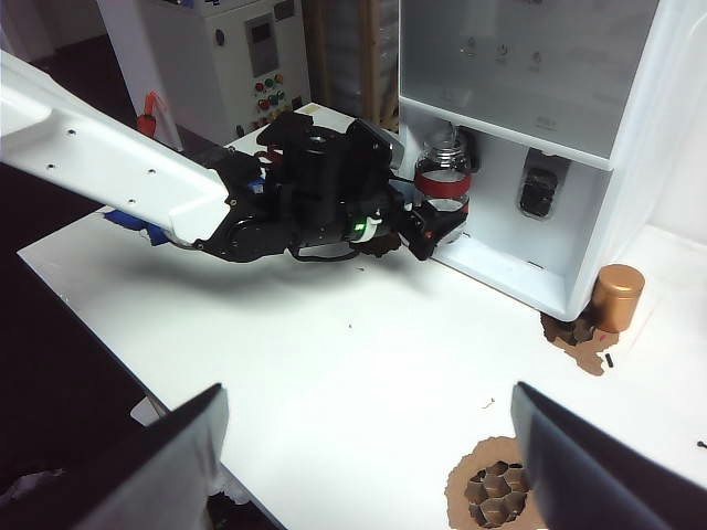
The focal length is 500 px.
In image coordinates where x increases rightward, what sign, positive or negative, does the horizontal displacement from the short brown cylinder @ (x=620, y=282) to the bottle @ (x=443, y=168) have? negative
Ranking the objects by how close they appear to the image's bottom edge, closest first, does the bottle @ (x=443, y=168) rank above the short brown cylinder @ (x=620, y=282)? no
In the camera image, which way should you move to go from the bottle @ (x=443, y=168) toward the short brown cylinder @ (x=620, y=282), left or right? right
